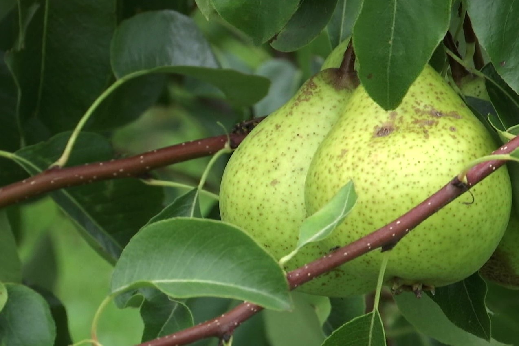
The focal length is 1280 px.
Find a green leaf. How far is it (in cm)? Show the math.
Position in the image: (201, 263)
Opposite edges: (123, 252), (283, 276)
Apparent size = sqrt((283 - 123)^2 + (276 - 252)^2) = 162 px
True size: about 5.7 cm
Distance from the camera = focal length * true size / apparent size = 1280 * 5.7 / 162 = 45.0 cm
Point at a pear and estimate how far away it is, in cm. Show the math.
Position in the image: (285, 172)
Opposite edges: (270, 252), (318, 73)
Apparent size = sqrt((318 - 270)^2 + (252 - 73)^2) = 185 px
True size: about 7.4 cm
Distance from the camera = focal length * true size / apparent size = 1280 * 7.4 / 185 = 51.2 cm
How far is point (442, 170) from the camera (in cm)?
46.5
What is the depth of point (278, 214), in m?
0.499
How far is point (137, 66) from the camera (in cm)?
65.4
